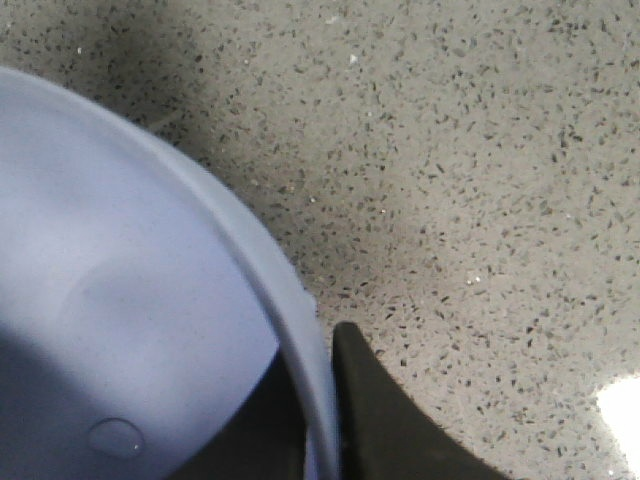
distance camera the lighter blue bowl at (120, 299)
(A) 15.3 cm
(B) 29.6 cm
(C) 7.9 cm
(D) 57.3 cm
(A)
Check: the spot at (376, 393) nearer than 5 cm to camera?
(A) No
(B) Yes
(A)
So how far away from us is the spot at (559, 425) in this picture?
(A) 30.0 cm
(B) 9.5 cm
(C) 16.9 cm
(C)
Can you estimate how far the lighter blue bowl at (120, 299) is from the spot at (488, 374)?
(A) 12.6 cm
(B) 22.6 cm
(A)
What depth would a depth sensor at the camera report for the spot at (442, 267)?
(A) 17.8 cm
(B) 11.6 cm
(A)
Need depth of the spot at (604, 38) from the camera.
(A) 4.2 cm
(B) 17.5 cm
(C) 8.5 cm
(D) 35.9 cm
(B)
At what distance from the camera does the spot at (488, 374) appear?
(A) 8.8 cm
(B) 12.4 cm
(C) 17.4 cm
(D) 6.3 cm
(C)
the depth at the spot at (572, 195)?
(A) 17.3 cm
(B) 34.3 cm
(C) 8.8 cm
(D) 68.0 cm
(A)
